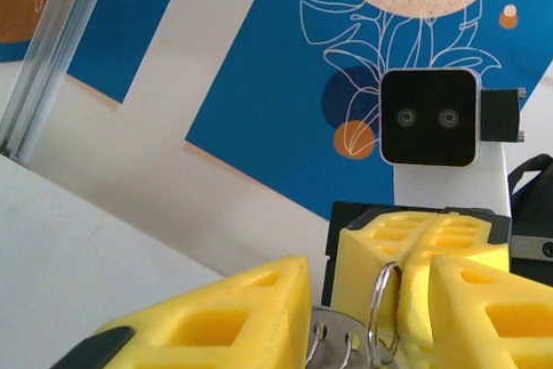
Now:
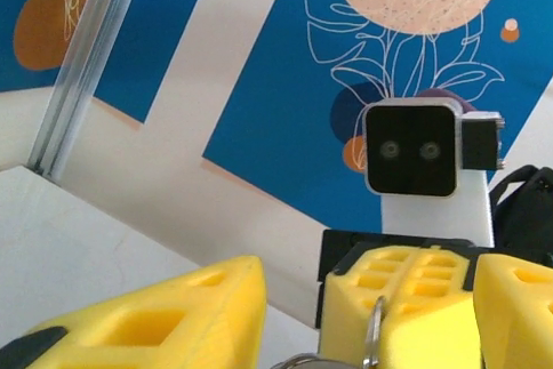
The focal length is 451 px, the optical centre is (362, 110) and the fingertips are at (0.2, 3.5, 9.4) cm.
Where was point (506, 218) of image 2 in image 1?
[522, 208]
